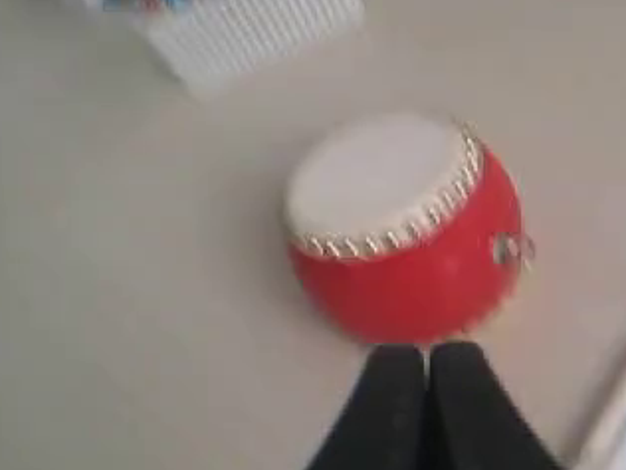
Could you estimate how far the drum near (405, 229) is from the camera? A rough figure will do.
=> That's 51 centimetres.
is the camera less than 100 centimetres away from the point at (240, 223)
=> Yep.
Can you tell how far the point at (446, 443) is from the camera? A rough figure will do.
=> Around 9 centimetres.
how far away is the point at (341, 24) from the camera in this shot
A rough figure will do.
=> Approximately 92 centimetres.
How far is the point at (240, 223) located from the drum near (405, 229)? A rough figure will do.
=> That's roughly 26 centimetres.
